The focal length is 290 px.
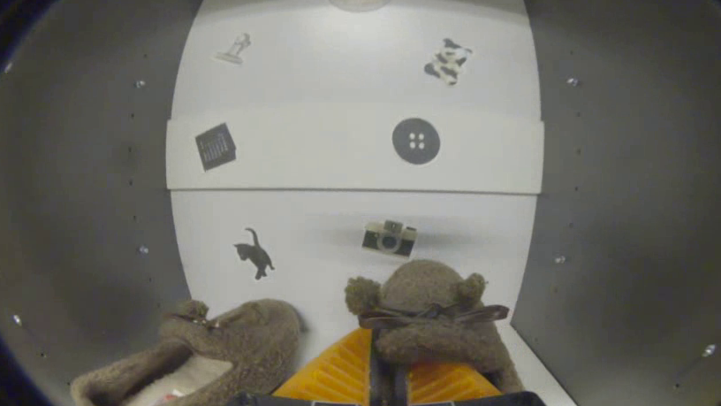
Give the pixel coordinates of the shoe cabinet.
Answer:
(649, 182)

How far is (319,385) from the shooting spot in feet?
0.266

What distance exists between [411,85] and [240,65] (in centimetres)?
14.3

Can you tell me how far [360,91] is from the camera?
7.90 inches

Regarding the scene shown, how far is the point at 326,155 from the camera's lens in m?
0.211

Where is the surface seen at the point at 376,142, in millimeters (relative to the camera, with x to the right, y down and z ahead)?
(12, -51, 208)

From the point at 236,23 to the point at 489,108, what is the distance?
0.788 feet

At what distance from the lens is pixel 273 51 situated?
19.5 cm

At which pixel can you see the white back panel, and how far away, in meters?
(341, 76), 0.199 meters

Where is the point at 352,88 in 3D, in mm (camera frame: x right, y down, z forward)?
(-7, -99, 201)

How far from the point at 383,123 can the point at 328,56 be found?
0.078 m

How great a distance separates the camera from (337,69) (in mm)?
197

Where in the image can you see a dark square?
(216, 147)

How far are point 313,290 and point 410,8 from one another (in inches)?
11.64

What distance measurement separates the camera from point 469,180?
8.34 inches

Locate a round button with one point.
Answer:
(416, 141)

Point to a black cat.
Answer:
(254, 252)

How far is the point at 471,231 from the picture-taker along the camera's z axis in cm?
22.4

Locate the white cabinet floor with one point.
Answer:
(561, 399)

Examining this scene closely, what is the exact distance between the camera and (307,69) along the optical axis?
198 millimetres
